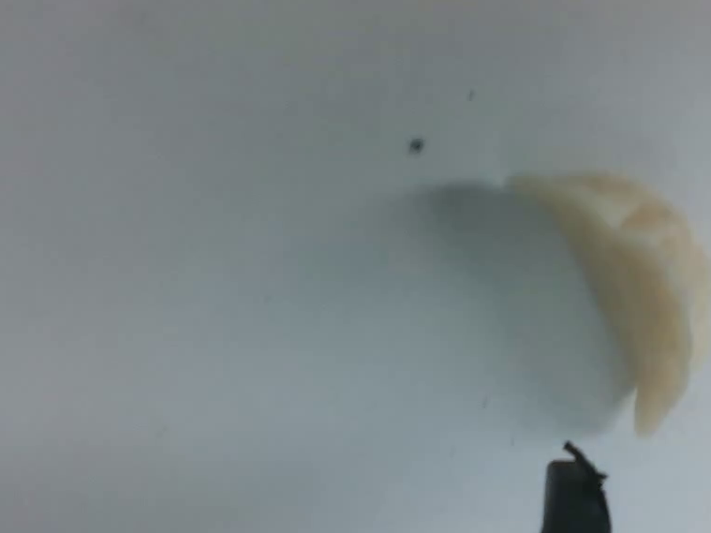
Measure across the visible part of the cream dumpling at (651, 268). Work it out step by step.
Real span: about 2.6 cm
Opposite edges: (596, 297), (699, 244)
Span in pixels = sqrt((699 - 596)^2 + (297 - 244)^2) = 116 px
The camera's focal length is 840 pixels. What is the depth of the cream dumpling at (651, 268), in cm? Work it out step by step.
Depth = focal length * real span / span in pixels = 840 * 2.6 / 116 = 18.8 cm
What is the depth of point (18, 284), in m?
0.17
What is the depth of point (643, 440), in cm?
18.9
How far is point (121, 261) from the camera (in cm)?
17.1
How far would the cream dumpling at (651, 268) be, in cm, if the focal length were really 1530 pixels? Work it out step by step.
Depth = focal length * real span / span in pixels = 1530 * 2.6 / 116 = 34.3 cm
